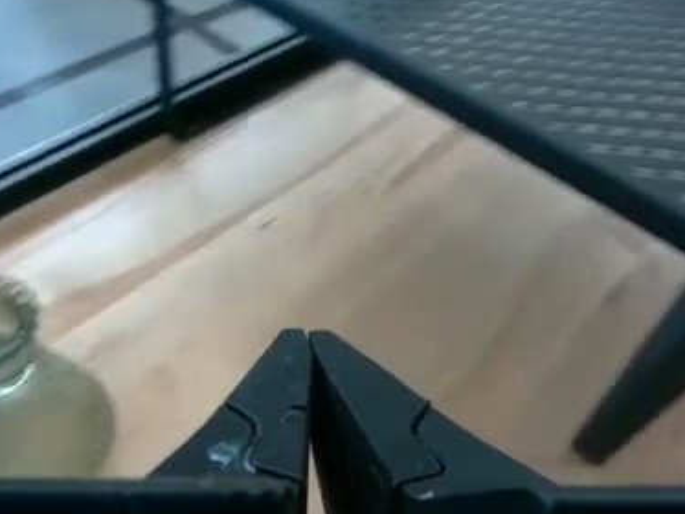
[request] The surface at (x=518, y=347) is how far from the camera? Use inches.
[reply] 14.0 in
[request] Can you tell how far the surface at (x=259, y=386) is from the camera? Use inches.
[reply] 3.1 in
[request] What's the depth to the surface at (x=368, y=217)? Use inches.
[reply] 15.9 in
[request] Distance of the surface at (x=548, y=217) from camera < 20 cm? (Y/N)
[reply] N
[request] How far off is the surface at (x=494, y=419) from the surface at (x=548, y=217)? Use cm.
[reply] 17.5 cm
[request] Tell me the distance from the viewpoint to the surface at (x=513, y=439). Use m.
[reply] 0.316 m
